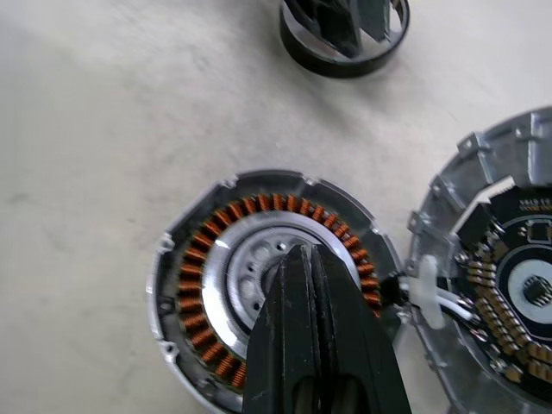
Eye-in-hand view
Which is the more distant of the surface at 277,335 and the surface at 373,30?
The surface at 373,30 lies farther out.
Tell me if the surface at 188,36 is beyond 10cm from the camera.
Yes.
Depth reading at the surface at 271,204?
13.7cm from the camera.
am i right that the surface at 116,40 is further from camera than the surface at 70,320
Yes.
